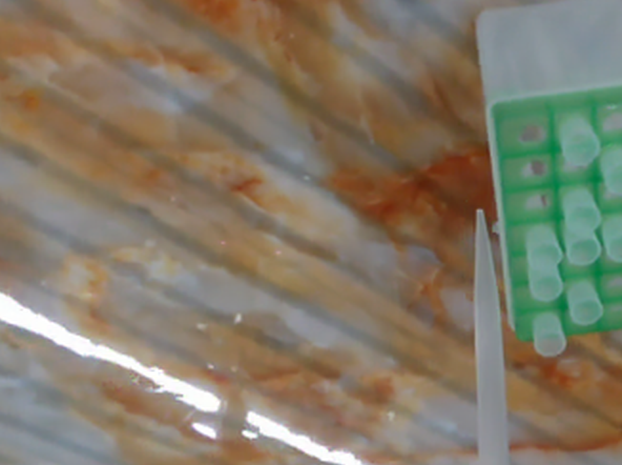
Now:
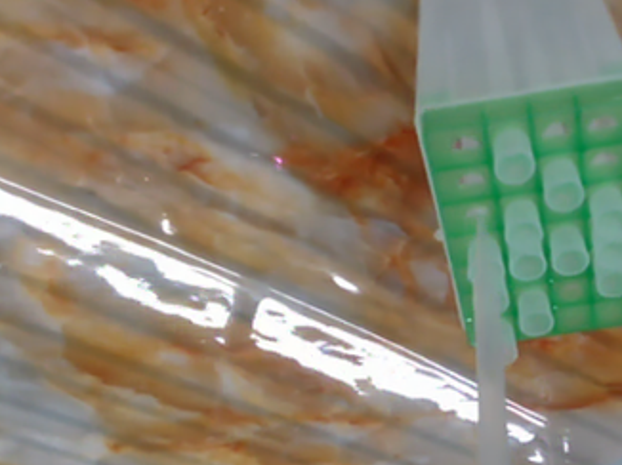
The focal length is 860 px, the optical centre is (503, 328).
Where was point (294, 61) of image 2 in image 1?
[353, 88]
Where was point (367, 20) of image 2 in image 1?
[423, 50]
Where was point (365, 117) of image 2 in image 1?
[412, 144]
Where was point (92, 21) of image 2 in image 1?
[170, 43]
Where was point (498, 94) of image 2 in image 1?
[565, 89]
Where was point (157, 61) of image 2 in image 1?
[226, 83]
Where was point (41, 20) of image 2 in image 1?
[122, 39]
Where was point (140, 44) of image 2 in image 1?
[212, 65]
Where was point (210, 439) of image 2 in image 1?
out of view
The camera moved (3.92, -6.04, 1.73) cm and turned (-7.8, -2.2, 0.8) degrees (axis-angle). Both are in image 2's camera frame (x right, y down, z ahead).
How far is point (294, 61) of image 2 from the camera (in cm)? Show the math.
Match in image 1: (353, 88)
Lens distortion: small
Corrected for the turn = (353, 88) rotated by (7.8, 2.2, -0.8) degrees = (376, -40)
Disparity in y = -40 - 61 = -101 px
Pixels from centre = -40 - 328 = -368 px
Depth = (focal length * move down - pixels from centre * move ahead) / disparity = (860 * (-6.04) - (-368) * 1.73) / (-101) = (-5194.4 - (-636.64)) / (-101) = -4557.76 / (-101) = 45.1 cm
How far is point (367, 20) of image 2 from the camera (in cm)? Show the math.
Match in image 1: (423, 50)
Lens distortion: small
Corrected for the turn = (423, 50) rotated by (7.8, 2.2, -0.8) degrees = (448, -84)
Disparity in y = -84 - 20 = -104 px
Pixels from centre = -84 - 328 = -412 px
Depth = (focal length * move down - pixels from centre * move ahead) / disparity = (860 * (-6.04) - (-412) * 1.73) / (-104) = (-5194.4 - (-712.76)) / (-104) = -4481.64 / (-104) = 43.1 cm
